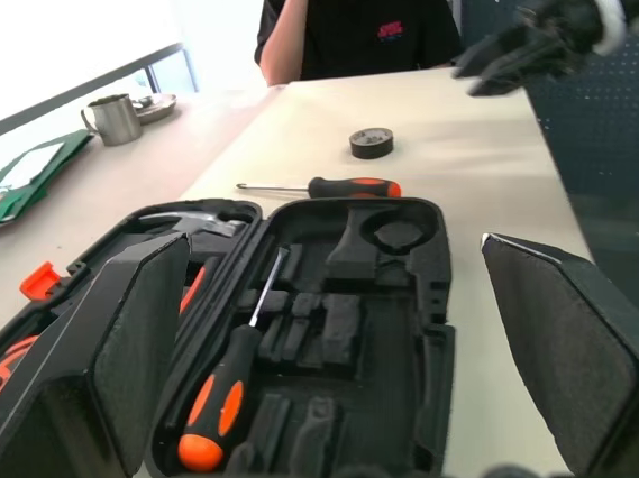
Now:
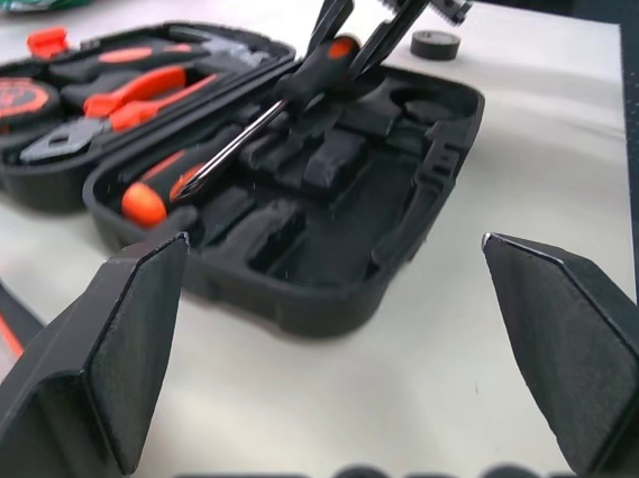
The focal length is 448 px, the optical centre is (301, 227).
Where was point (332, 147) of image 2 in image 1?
[337, 318]
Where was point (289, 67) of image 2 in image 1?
[263, 231]
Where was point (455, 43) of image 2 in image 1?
[389, 136]
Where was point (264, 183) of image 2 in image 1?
[289, 371]
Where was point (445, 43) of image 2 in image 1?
[381, 139]
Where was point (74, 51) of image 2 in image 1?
[66, 281]
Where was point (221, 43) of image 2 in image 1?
[192, 219]
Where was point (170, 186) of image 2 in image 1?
[217, 424]
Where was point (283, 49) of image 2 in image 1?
[249, 208]
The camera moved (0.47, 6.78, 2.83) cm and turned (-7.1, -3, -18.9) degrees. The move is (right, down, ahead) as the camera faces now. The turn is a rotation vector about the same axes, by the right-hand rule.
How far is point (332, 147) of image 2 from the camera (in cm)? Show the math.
Same point in image 1: (337, 318)
Lens distortion: small
Without the rotation = (337, 318) rotated by (7.1, 3, 18.9) degrees = (337, 273)
Parallax in y = 273 - 147 = 126 px
Pixels from centre = 273 - 227 = 46 px
Depth = (focal length * move down - pixels from centre * move ahead) / parallax = (448 * 6.78 - 46 * 2.83) / 126 = (3037.44 - 130.18) / 126 = 2907.26 / 126 = 23.1 cm
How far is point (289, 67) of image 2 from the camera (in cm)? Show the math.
Same point in image 1: (263, 231)
Lens distortion: small
Without the rotation = (263, 231) rotated by (7.1, 3, 18.9) degrees = (296, 168)
Parallax in y = 168 - 67 = 101 px
Pixels from centre = 168 - 227 = -59 px
Depth = (focal length * move down - pixels from centre * move ahead) / parallax = (448 * 6.78 - (-59) * 2.83) / 101 = (3037.44 - (-166.97)) / 101 = 3204.41 / 101 = 31.7 cm
